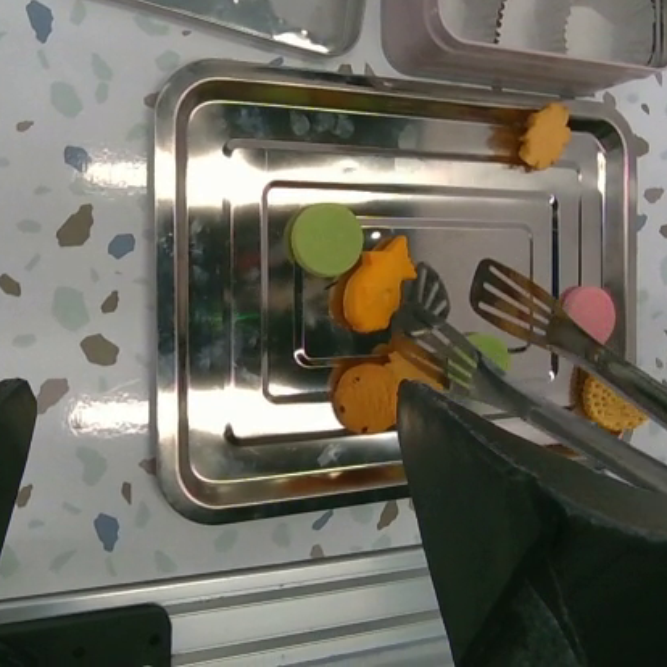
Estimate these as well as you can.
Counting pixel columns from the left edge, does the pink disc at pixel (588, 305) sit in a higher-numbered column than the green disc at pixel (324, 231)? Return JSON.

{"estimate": "yes"}

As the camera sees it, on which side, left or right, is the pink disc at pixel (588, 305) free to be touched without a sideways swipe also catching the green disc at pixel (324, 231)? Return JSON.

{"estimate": "right"}

